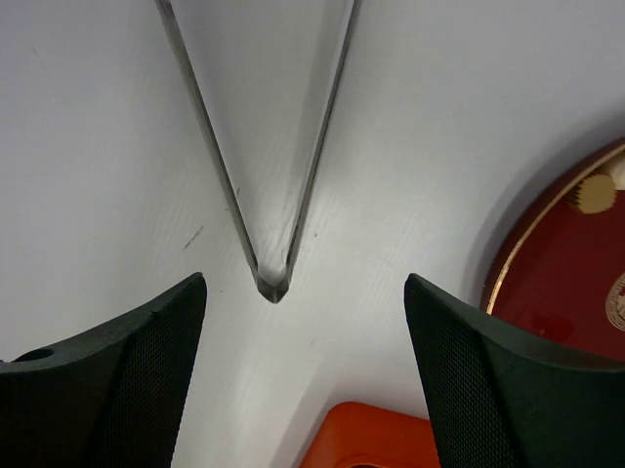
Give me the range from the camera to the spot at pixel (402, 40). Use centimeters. 23.9
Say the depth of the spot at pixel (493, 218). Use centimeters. 28.5
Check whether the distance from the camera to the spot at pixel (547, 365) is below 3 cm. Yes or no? No
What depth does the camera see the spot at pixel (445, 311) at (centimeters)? 10.5
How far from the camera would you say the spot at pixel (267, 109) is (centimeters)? 24.8
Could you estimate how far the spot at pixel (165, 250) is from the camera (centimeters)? 27.8
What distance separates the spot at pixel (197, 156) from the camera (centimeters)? 25.6
